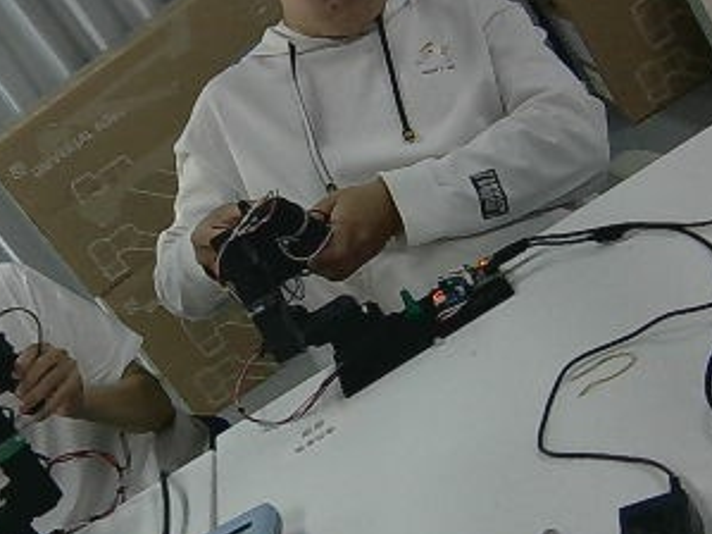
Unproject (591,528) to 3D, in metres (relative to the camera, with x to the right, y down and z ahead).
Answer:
(0.160, 0.178, 0.773)

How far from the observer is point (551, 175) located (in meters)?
1.354

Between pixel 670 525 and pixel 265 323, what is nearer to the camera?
pixel 670 525

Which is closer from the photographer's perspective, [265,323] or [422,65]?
[265,323]

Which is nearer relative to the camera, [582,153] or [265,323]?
[265,323]

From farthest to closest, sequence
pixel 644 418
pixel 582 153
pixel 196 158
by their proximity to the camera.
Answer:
pixel 196 158 → pixel 582 153 → pixel 644 418

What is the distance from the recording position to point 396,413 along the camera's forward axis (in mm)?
1036

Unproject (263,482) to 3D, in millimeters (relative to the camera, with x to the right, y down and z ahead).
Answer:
(-90, 209, 1071)

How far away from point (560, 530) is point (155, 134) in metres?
2.186

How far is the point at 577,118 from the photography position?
1.395 m

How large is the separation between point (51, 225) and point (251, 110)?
59.02 inches

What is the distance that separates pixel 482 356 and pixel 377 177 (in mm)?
391

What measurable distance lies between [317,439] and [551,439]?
0.279 m

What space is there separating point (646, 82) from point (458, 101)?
1.797 meters

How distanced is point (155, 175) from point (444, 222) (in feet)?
5.405

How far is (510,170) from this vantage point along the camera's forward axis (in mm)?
1340

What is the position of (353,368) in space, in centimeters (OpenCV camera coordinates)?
(-0.3, 10.2, 112.4)

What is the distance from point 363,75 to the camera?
1441mm

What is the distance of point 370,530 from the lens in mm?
911

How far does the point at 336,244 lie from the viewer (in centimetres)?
128.6

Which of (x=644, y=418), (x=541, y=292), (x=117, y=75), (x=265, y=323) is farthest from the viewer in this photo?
(x=117, y=75)

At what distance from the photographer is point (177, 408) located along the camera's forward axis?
1.584m

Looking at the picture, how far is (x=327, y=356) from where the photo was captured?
1.235m
